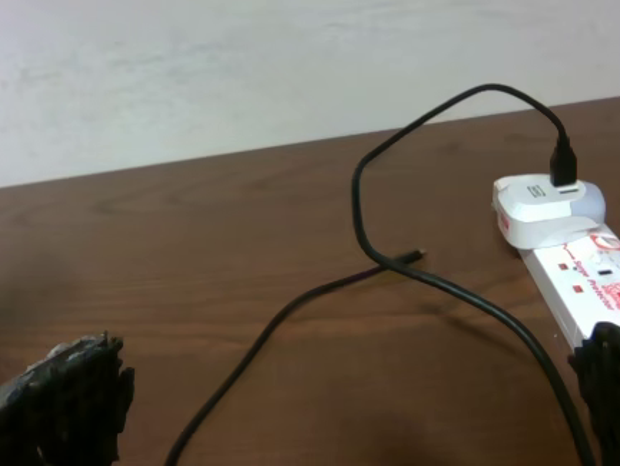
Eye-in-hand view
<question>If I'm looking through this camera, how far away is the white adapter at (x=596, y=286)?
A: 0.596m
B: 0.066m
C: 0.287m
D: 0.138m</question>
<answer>C</answer>
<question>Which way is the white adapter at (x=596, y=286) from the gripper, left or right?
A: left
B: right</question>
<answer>B</answer>
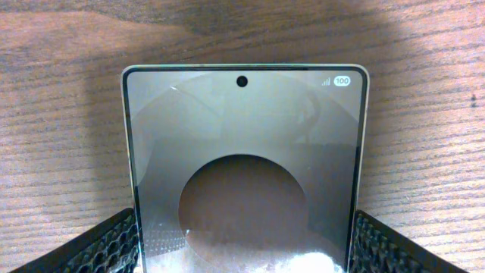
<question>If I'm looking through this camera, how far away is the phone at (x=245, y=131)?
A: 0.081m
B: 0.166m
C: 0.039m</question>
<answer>A</answer>
